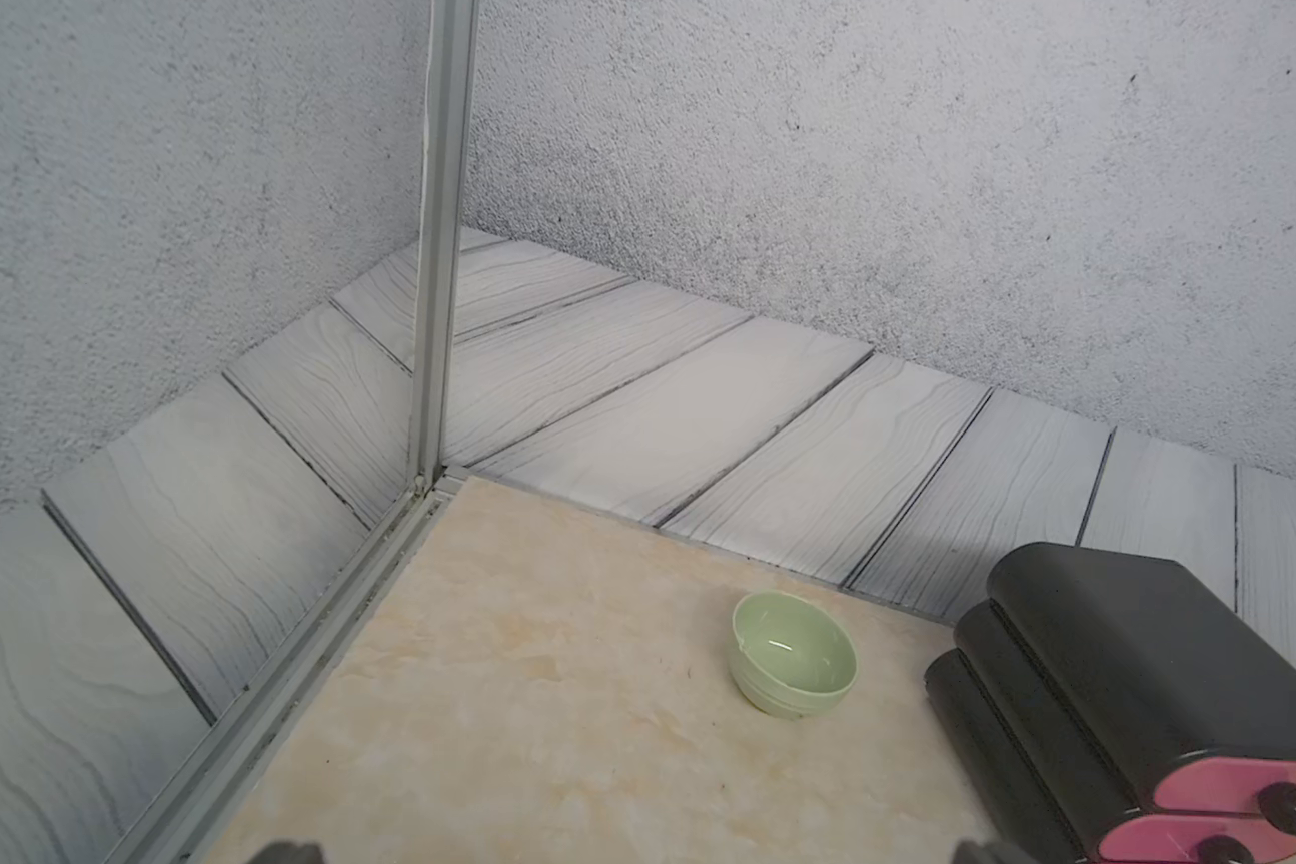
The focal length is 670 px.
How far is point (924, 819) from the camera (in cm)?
53.0
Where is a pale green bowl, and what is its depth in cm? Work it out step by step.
Position in the image: (785, 682)
Endpoints: (787, 717), (799, 598)
Size in pixels = sqrt((799 - 787)^2 + (717 - 598)^2) = 120 px
Physical size: about 10.5 cm
Distance from the camera = focal length * physical size / size in pixels = 670 * 10.5 / 120 = 58.6 cm
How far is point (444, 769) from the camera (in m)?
0.474
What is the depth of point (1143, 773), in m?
0.423
